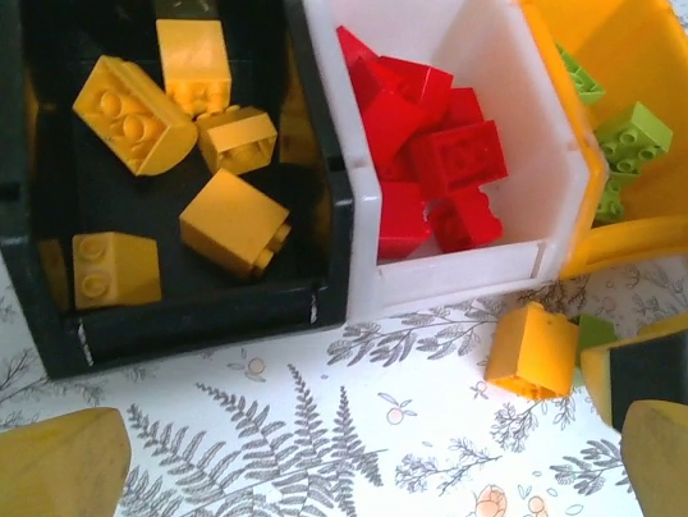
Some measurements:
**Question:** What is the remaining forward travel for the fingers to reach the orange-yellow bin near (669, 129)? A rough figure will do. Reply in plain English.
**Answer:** The fingertips would come level with the orange-yellow bin near (669, 129) after a forward move of 25 cm.

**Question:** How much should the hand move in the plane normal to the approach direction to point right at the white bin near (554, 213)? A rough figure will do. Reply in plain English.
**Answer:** To center the white bin near (554, 213) on the tool axis, the gripper moves 9 cm to the right and 2 cm down.

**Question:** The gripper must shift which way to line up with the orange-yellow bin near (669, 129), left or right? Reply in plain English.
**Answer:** Relative to the gripper, the orange-yellow bin near (669, 129) is on the right.

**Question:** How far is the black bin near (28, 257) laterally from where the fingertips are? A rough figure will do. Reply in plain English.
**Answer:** Taken left-right from the claw, the black bin near (28, 257) is located 11 cm to the left.

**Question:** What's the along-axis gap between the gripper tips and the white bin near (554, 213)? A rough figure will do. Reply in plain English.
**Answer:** Measured along the approach axis, the fingertips are short of the white bin near (554, 213) by 16 cm.

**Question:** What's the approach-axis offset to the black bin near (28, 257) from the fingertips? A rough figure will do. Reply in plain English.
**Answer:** Looking down the gripper's axis, the fingertips are behind the black bin near (28, 257) by 7 cm.

